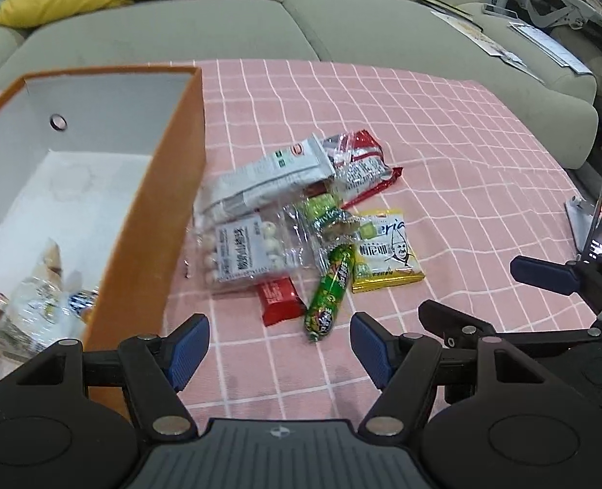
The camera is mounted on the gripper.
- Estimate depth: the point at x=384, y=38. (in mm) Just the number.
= 729
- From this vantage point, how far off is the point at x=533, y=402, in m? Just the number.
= 0.058
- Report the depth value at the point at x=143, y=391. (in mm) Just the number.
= 71
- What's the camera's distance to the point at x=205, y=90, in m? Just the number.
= 0.486
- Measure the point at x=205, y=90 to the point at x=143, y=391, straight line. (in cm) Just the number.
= 50.1
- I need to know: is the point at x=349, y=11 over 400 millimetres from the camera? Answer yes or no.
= yes
